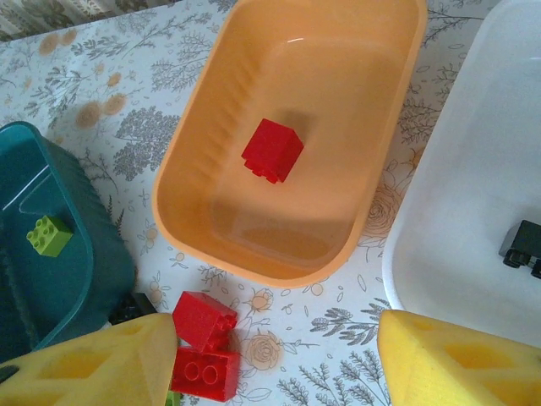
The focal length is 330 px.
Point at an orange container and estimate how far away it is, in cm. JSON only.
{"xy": [181, 169], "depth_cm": 27.3}
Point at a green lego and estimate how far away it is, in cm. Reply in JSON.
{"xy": [47, 234], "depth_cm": 33.8}
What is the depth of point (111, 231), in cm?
31.3
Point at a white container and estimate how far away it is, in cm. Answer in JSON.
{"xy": [439, 211], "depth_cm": 24.2}
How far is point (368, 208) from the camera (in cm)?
19.9
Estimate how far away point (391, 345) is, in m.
0.085
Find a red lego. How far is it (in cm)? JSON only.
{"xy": [272, 150], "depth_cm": 26.7}
